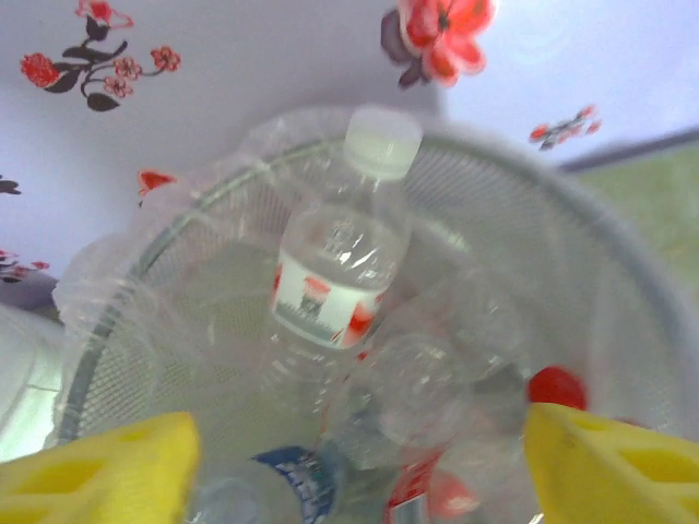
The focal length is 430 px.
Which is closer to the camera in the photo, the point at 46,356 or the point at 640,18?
the point at 640,18

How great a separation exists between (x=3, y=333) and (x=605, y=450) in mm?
656

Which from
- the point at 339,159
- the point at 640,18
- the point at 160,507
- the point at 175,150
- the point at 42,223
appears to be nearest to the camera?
the point at 160,507

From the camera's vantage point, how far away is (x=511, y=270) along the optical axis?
211 mm

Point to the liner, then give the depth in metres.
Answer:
(132, 252), 0.224 metres

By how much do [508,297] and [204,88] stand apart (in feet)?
0.962

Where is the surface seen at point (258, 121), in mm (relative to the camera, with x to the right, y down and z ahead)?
(-86, -129, 387)

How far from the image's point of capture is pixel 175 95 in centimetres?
35.6

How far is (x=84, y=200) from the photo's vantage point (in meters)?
0.465

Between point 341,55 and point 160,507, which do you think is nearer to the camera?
point 160,507

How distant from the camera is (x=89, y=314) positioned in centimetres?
21.2

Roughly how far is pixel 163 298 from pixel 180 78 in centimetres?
20.7

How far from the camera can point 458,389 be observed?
0.741 ft

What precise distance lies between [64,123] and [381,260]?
0.332m

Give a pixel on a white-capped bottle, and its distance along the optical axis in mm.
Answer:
[339, 273], 208 mm

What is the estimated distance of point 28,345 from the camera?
1.636ft

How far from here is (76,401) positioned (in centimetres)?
20.3

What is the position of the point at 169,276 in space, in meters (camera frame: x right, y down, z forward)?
(-0.098, 0.007, 0.227)

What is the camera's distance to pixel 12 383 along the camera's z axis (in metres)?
0.483
